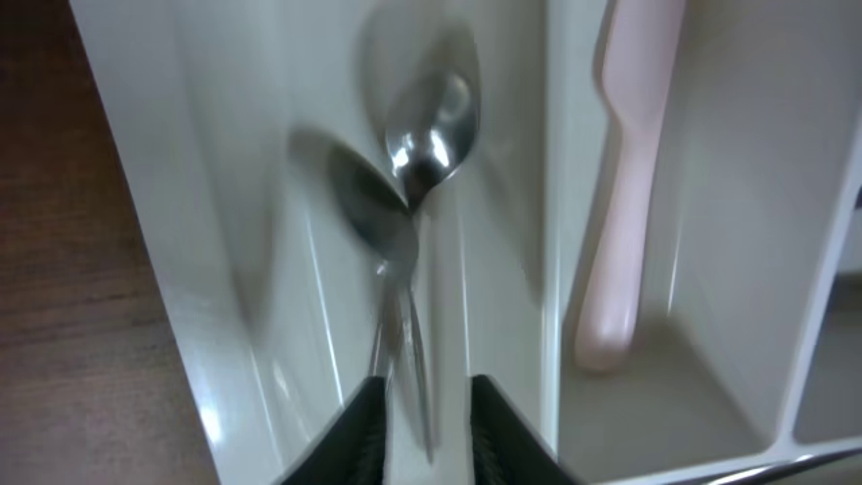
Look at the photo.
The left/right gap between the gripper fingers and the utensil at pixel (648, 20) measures 69 millimetres to the right.
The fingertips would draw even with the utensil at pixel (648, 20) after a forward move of 83 millimetres.
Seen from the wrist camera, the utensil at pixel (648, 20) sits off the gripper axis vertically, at 75 millimetres up.
